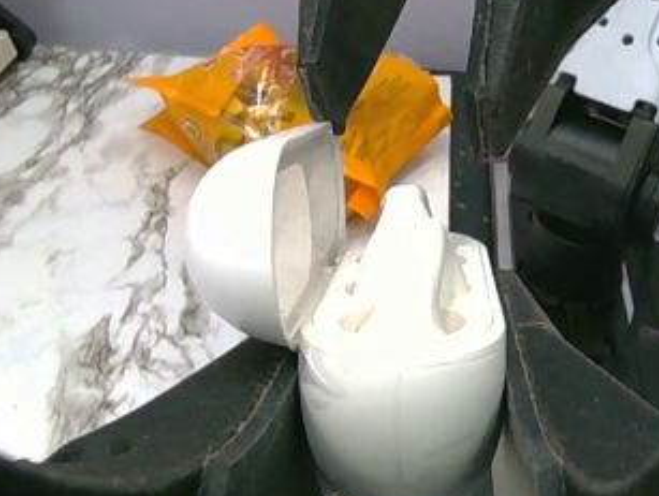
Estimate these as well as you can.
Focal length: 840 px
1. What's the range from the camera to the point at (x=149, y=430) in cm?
I'd say 8.1 cm.
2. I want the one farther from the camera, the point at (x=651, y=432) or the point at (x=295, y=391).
My answer is the point at (x=295, y=391).
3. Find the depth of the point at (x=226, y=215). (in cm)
I'd estimate 9.6 cm.
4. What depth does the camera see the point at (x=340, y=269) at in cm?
10.6 cm, roughly.
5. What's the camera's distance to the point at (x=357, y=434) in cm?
Close to 8.2 cm.
